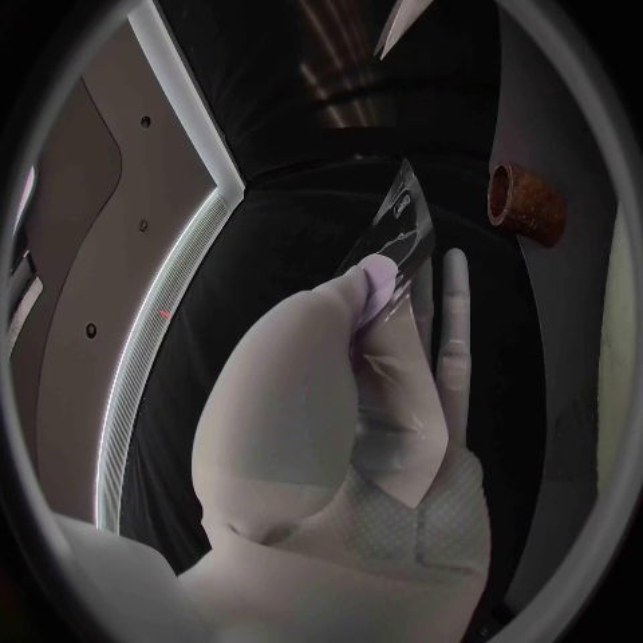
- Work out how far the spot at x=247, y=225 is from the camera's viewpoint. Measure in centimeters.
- Roughly 102.5 centimeters from the viewpoint.
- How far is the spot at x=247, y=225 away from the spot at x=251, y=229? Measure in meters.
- roughly 0.072 meters
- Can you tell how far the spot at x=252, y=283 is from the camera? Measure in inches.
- I'd estimate 31.6 inches.
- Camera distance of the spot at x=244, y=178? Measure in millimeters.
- It's about 1087 millimeters away.
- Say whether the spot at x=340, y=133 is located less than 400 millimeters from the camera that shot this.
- No.
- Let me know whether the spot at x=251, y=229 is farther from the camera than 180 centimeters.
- No.
